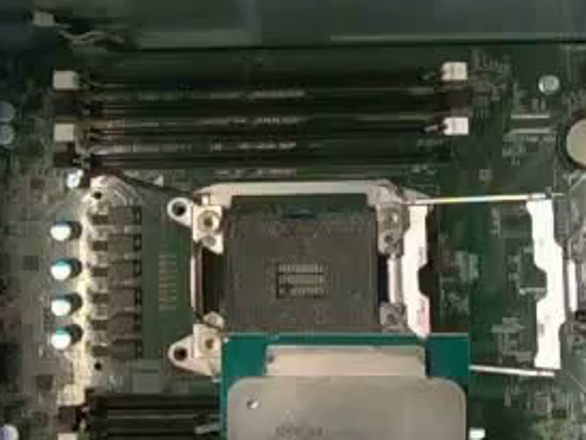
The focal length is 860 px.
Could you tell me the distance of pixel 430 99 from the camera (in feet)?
1.07

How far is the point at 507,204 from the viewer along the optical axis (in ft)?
1.09

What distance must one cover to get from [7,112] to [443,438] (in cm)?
24.0

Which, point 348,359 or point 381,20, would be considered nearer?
point 348,359

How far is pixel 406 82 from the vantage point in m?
0.33

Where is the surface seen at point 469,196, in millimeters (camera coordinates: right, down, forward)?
(68, -10, 332)

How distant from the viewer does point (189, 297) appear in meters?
0.33

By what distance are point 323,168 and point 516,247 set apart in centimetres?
8.1

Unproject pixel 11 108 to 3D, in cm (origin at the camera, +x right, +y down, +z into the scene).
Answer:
(-11.1, -4.4, 33.4)

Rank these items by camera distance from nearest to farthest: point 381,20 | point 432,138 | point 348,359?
point 348,359, point 381,20, point 432,138

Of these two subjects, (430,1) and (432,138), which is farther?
(432,138)

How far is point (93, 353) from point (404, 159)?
0.14 metres

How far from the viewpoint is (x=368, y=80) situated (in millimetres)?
331

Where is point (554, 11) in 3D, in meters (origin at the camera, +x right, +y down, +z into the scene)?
(0.090, -0.072, 0.288)

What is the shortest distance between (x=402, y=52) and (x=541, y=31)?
5.3cm

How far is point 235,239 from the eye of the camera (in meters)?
0.33

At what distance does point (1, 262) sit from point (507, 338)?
0.20 m

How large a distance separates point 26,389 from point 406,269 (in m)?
0.15

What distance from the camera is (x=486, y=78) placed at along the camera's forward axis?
332 mm

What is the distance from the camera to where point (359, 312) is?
32.9cm

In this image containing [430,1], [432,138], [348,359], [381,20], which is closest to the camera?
[348,359]

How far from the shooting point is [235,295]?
331mm
